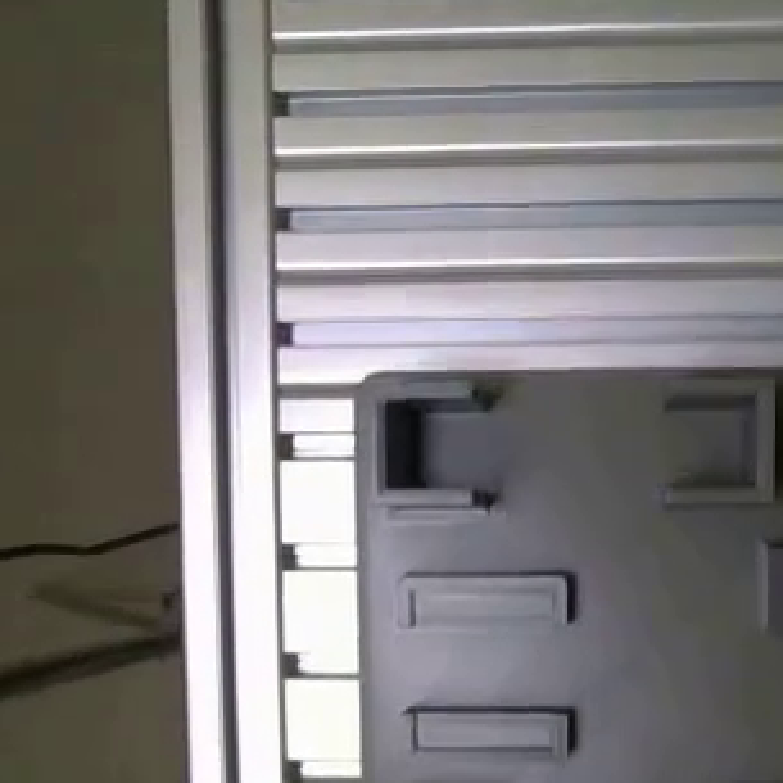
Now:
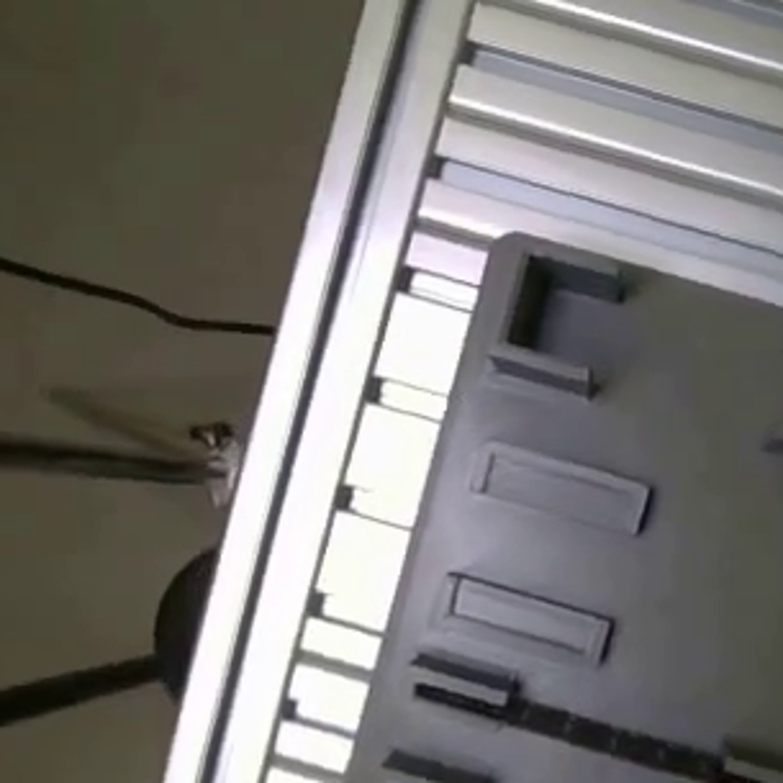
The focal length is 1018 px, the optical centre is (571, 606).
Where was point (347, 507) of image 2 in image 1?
[295, 672]
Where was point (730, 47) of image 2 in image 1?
[523, 141]
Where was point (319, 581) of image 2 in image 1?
[289, 750]
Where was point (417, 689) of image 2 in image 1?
out of view
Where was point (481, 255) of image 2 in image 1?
[348, 403]
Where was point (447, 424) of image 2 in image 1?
[363, 572]
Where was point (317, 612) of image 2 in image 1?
[295, 779]
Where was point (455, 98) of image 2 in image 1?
[282, 265]
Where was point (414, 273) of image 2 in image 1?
[292, 437]
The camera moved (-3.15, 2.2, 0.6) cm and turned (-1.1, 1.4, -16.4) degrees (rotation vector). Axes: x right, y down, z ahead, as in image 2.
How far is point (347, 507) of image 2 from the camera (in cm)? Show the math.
In image 1: (295, 672)
Lens distortion: small
Without the rotation = (295, 672) rotated by (1.1, -1.4, 16.4) degrees = (264, 568)
Parallax in x = 264 − 347 = -83 px
Pixels from centre = 264 − 571 = -307 px
Depth = (focal length × move right − pixels from centre × move ahead) ÷ parallax = (1018 × (-3.15) − (-307) × 0.6) ÷ (-83) = (-3206.7 − (-184.2)) ÷ (-83) = -3022.5 ÷ (-83) = 36.4 cm
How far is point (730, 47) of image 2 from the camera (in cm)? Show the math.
In image 1: (523, 141)
Lens distortion: small
Without the rotation = (523, 141) rotated by (1.1, -1.4, 16.4) degrees = (635, 119)
Parallax in x = 635 − 730 = -95 px
Pixels from centre = 635 − 571 = 64 px
Depth = (focal length × move right − pixels from centre × move ahead) ÷ parallax = (1018 × (-3.15) − 64 × 0.6) ÷ (-95) = (-3206.7 − 38.4) ÷ (-95) = -3245.1 ÷ (-95) = 34.2 cm
